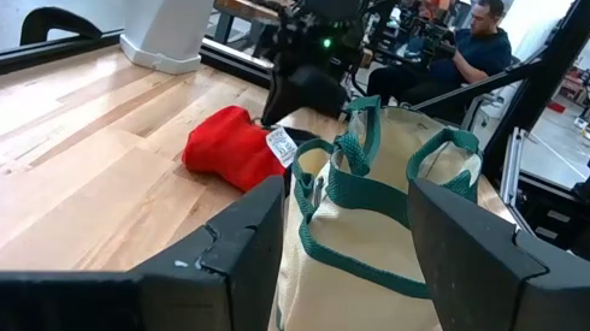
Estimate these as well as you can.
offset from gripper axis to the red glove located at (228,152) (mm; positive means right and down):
(-96, 98)
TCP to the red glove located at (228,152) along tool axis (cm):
26.9
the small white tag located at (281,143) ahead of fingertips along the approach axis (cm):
26.8
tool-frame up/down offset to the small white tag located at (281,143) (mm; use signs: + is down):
88
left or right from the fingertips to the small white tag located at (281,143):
left
